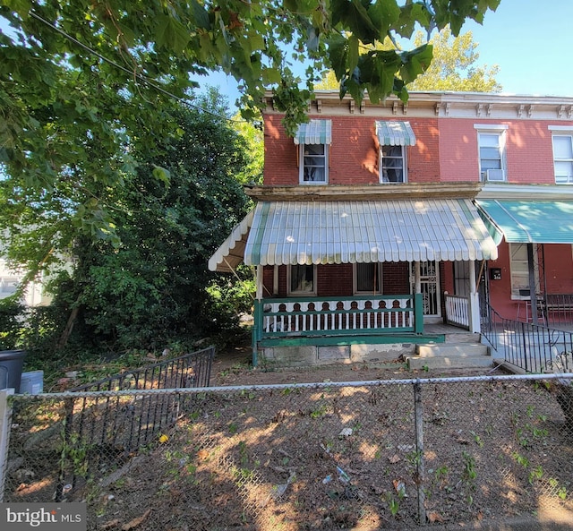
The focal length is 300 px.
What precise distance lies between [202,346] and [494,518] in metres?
8.93

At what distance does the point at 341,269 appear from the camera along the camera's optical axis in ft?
32.3

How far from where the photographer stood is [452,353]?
735 centimetres

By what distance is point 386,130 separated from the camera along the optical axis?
966 cm

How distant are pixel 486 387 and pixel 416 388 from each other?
382 cm

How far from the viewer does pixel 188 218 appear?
392 inches

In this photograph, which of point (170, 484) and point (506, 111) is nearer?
point (170, 484)

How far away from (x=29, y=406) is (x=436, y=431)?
568 cm

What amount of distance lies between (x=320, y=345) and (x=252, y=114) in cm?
549

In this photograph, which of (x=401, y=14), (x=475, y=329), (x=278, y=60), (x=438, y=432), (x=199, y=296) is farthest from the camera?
(x=199, y=296)

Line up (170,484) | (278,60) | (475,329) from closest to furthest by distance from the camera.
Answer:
(170,484) < (278,60) < (475,329)

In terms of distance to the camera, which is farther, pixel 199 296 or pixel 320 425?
pixel 199 296

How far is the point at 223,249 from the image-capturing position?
25.3 feet

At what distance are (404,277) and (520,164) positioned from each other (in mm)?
5691

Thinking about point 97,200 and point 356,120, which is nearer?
point 97,200

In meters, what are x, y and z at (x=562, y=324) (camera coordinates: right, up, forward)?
(8.79, -1.88, 9.56)

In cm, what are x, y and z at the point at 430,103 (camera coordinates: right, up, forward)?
(488, 550, 1020)

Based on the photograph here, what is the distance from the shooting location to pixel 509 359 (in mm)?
7164

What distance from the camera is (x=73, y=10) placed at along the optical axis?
4164mm

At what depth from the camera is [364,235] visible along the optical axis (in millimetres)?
7578

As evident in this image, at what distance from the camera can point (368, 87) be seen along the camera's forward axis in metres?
2.28

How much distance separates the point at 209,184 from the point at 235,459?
29.9ft

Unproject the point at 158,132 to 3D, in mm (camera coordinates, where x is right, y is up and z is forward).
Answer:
(-2413, 2489, 5641)
